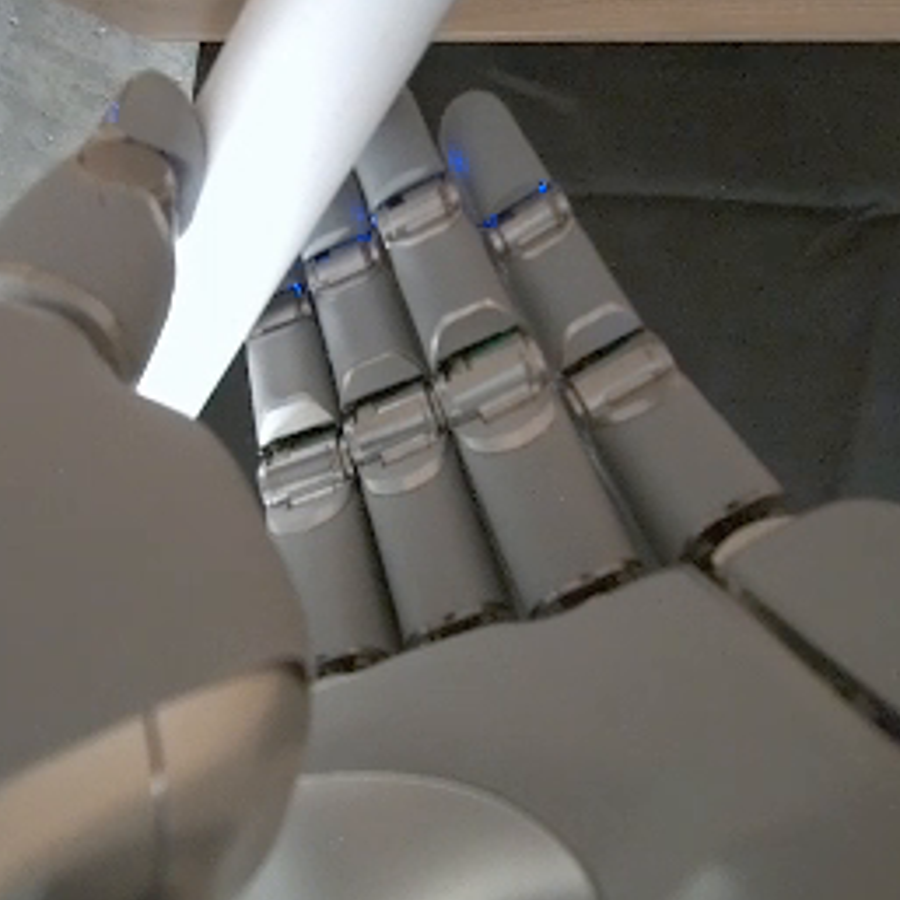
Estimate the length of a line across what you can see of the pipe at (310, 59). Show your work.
Real size ≈ 2.3 cm
Edge pixels: (240, 16), (386, 107)
Size in pixels = √((386 − 240)² + (107 − 16)²) = 172 px
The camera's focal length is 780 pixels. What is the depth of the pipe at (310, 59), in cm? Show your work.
Depth = focal length × real size / size in pixels = 780 × 2.3 / 172 = 10.4 cm
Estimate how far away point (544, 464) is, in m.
0.104
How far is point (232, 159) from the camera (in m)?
0.115
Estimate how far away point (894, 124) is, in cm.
40.8
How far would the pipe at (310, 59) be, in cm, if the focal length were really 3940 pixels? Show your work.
Depth = focal length × real size / size in pixels = 3940 × 2.3 / 172 = 52.7 cm
